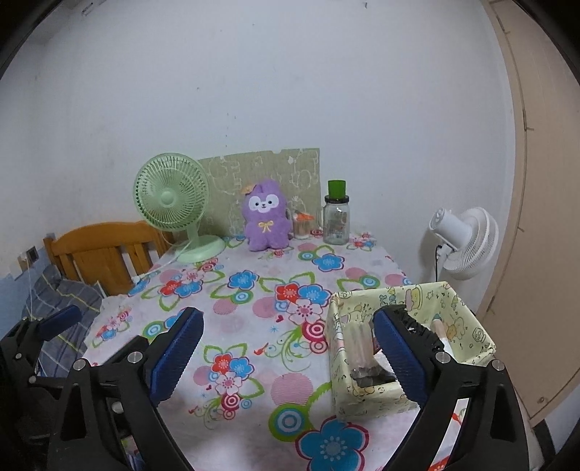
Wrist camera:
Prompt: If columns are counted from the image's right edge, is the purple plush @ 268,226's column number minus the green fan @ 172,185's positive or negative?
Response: Negative

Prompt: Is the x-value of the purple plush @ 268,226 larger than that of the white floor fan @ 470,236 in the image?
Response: No

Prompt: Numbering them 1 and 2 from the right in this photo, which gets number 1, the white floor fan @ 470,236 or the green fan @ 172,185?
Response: The white floor fan

